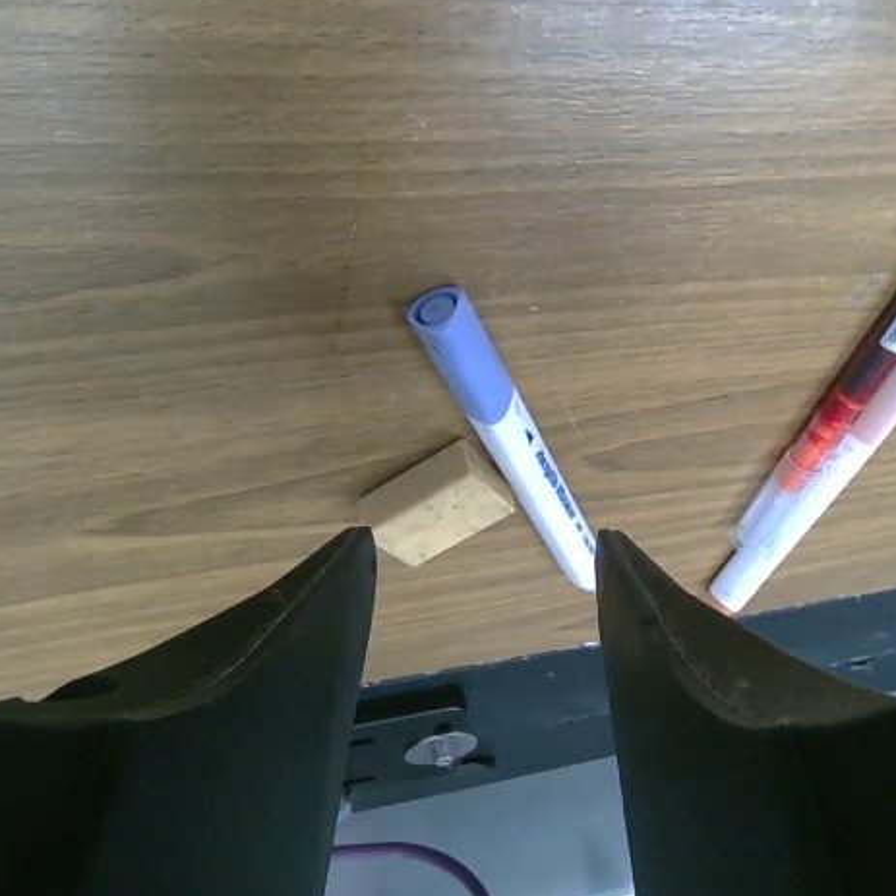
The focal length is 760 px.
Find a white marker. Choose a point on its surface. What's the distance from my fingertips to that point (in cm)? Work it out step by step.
Where the fingertips would meet: pixel (483, 544), depth ≈ 14.9 cm
White marker: pixel (444, 318), depth ≈ 14.6 cm
Ahead = object depth - fingertip depth = 14.6 - 14.9 = -0.3 cm
Right of the fingertips ≈ -0.7 cm
Down from the fingertips ≈ -4.4 cm
Straight-line distance = sqrt(ahead^2 + right^2 + down^2) = sqrt((-0.3)^2 + (-0.7)^2 + (-4.4)^2) = 4.5 cm
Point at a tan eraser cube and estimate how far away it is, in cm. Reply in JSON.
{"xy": [453, 496], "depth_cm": 18.1}
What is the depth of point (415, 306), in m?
0.149
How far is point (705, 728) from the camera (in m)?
0.061
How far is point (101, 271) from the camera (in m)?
0.130
